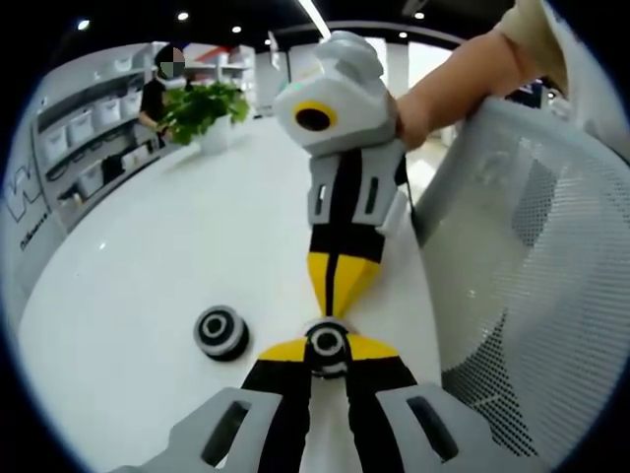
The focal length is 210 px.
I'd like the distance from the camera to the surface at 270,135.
Roughly 75 cm.
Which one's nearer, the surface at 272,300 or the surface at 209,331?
The surface at 209,331.
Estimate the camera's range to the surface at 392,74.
Roughly 338 cm.
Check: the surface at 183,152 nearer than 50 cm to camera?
No.
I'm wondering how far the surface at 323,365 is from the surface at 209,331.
Roughly 8 cm.
